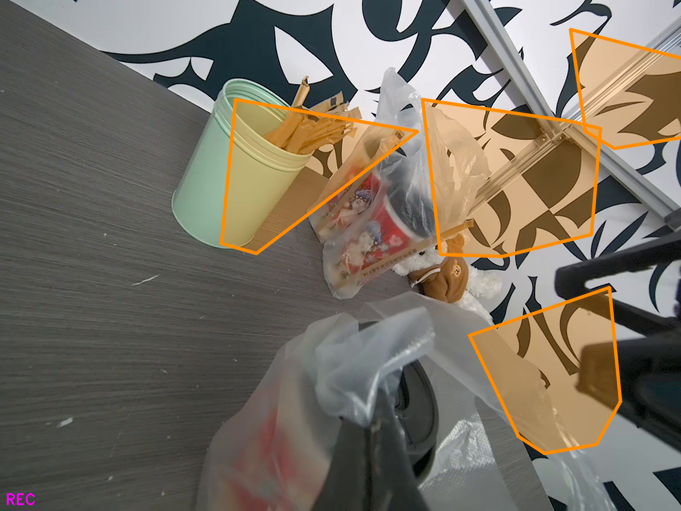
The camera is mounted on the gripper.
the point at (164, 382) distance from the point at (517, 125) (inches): 33
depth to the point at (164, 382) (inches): 10
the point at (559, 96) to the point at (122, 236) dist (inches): 34
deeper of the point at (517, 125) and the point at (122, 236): point at (517, 125)
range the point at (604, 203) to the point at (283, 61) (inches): 29
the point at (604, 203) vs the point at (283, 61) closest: point at (283, 61)
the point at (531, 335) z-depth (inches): 26
